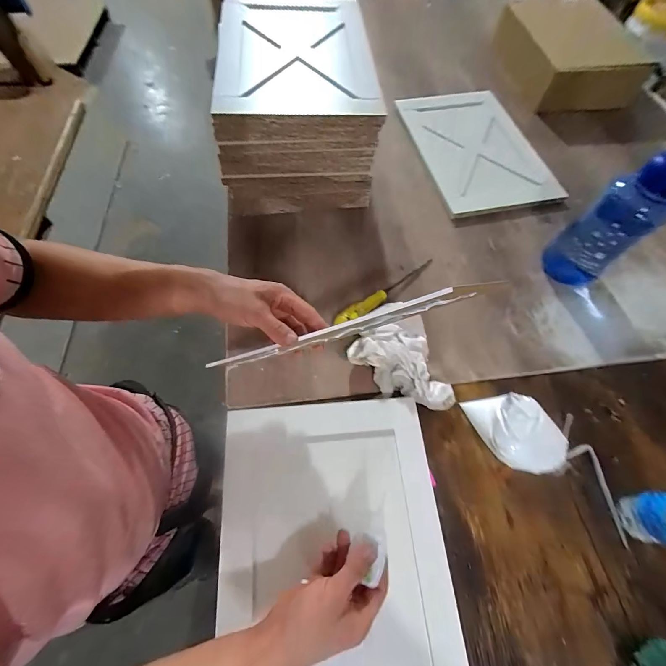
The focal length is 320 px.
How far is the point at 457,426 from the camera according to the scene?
51.1 centimetres

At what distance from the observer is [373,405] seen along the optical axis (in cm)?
48.5

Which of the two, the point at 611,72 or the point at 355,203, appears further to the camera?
the point at 611,72

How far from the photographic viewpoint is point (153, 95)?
2101 millimetres

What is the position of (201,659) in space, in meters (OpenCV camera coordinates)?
(-0.122, 0.304, 0.294)

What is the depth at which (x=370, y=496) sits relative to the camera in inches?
17.89

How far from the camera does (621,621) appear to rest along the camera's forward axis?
1.362 ft

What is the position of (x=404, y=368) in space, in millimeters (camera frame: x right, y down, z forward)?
(116, 57, 511)

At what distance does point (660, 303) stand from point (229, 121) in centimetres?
92.3

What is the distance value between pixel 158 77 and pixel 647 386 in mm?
2899

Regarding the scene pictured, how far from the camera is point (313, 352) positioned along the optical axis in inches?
21.38

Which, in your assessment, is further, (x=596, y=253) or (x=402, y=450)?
(x=596, y=253)

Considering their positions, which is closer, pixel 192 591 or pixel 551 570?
pixel 551 570

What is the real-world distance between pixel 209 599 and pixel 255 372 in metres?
0.439

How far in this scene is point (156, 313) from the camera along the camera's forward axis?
0.390m

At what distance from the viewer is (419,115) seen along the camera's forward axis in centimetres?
90.9

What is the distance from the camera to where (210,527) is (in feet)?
2.172

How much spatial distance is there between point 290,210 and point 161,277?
0.378 m

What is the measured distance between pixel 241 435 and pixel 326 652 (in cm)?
25.6

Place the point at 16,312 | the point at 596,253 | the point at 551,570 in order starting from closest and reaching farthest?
the point at 16,312 < the point at 551,570 < the point at 596,253

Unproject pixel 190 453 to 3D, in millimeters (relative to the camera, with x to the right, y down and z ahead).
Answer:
(-245, 207, 545)

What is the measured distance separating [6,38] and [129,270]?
2.145 meters

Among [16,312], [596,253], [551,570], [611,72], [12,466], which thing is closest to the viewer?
[12,466]
